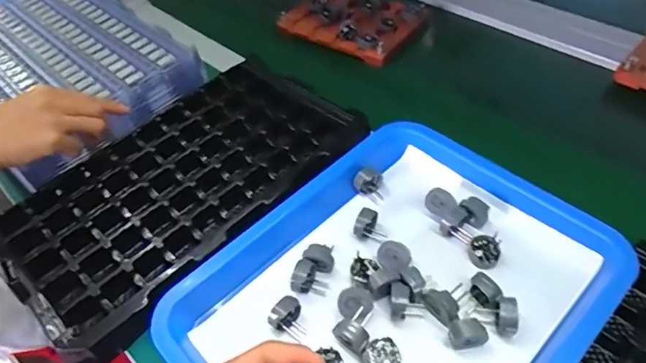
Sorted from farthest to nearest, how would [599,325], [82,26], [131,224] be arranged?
[82,26] > [131,224] > [599,325]

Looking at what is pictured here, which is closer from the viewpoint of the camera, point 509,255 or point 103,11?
point 509,255

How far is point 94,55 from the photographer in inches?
32.11

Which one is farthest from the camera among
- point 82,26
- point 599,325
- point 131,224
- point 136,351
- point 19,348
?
point 82,26

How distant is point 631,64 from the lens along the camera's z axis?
59.1 centimetres

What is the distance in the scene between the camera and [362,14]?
73.1 cm

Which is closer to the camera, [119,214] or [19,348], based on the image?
[119,214]

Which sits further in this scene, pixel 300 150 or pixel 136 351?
pixel 300 150

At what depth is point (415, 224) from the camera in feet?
1.523

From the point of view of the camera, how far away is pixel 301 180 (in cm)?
47.7

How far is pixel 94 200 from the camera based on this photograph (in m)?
0.500

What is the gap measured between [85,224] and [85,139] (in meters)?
0.086

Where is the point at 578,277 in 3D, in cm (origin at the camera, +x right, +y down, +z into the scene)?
(22.0, 8.3, 42.2)

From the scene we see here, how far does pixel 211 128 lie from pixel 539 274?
0.366m

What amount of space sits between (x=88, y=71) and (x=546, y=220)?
0.752 meters

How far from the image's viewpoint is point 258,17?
1742 millimetres

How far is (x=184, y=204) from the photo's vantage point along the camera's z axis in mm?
490

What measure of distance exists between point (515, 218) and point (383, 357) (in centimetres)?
18.9

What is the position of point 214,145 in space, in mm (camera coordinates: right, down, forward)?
(-121, -40, 540)

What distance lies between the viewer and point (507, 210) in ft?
1.534

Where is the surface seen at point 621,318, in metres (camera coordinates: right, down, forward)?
(0.241, 0.110, 0.395)

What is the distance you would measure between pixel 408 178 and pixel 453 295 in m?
0.149
